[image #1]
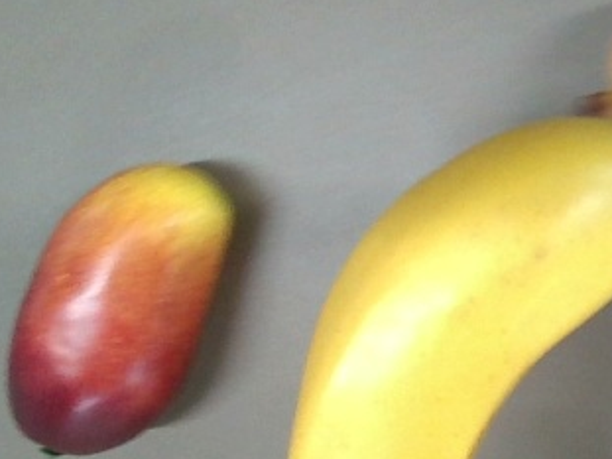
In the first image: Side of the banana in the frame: right.
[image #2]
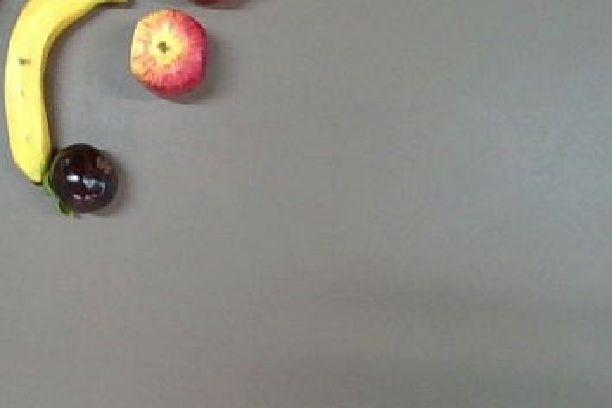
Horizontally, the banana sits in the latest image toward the left.
